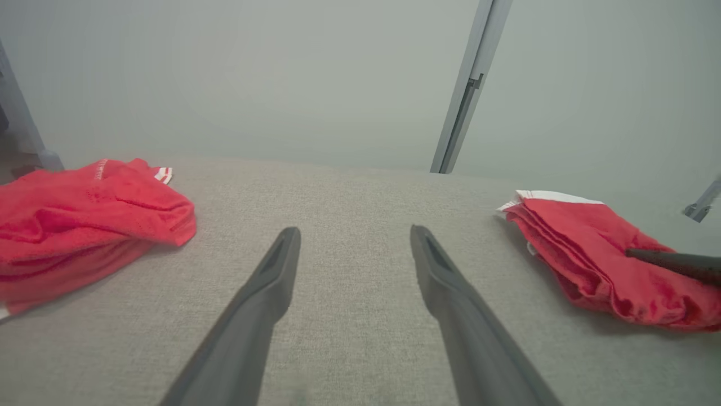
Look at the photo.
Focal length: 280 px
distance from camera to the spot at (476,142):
752mm.
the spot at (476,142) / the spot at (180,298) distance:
758mm.
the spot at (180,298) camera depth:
197mm.
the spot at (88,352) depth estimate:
160mm.
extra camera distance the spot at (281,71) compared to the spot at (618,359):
396mm.
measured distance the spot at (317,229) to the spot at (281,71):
476mm.
